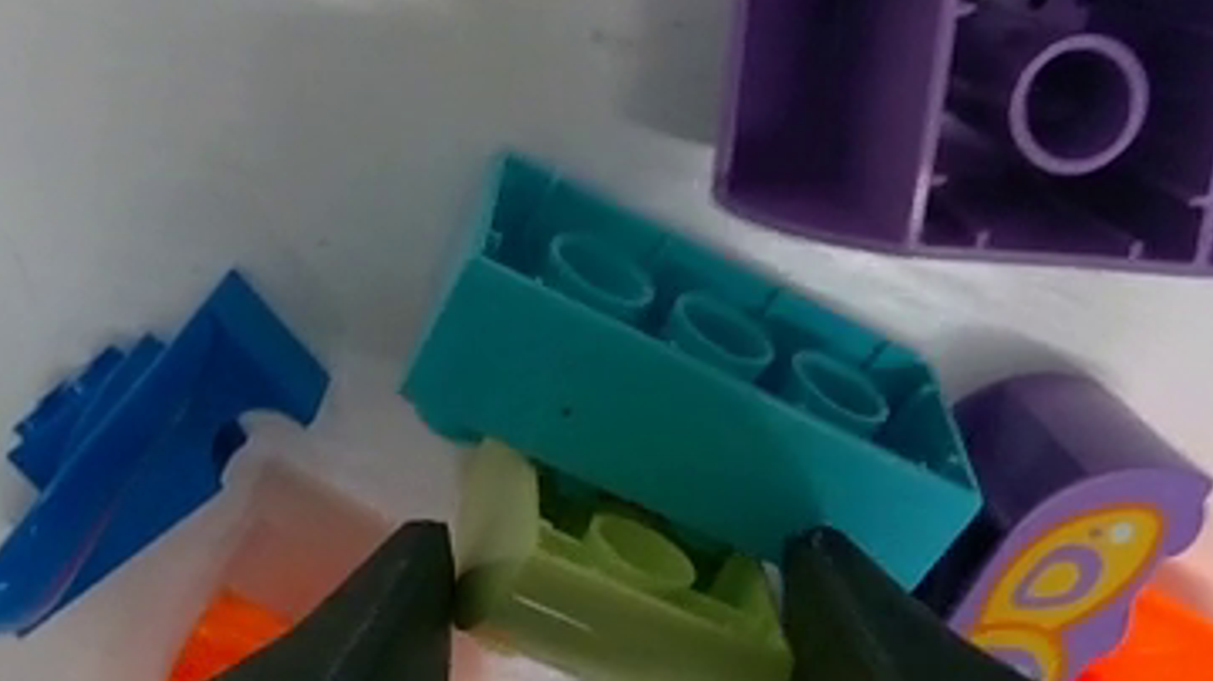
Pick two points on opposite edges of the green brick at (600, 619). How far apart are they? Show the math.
Actual span ≈ 1.8 cm
Edges: (574, 678), (644, 525)
Span in the image = √((644 - 574)² + (678 - 525)²) = 168 px
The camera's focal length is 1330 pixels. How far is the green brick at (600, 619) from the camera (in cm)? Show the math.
Depth = focal length × actual span / span in the image = 1330 × 1.8 / 168 = 14.2 cm
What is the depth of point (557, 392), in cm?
14.1
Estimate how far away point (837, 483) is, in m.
0.146
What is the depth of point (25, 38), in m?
0.154
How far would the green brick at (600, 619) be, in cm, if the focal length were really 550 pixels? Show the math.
Depth = focal length × actual span / span in the image = 550 × 1.8 / 168 = 5.9 cm
